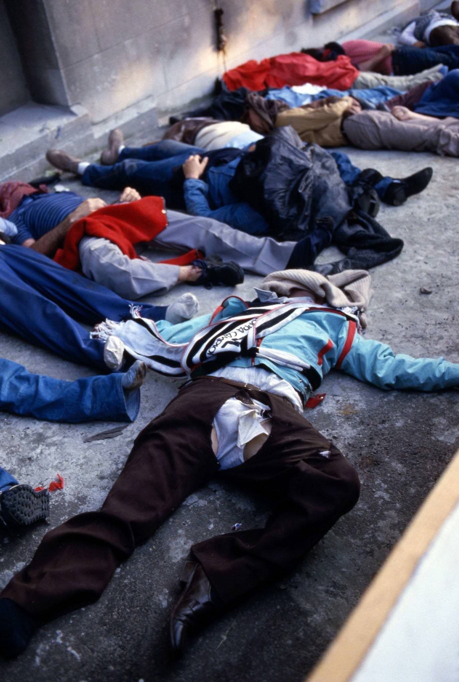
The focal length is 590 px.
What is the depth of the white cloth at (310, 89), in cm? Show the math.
Edge pixels: (292, 86), (326, 89)
Physical span ≈ 32.0 cm
Apparent span = √((326 - 292)² + (89 - 86)²) = 34 px
Depth = focal length · physical span / apparent span = 590 · 32.0 / 34 = 555.3 cm
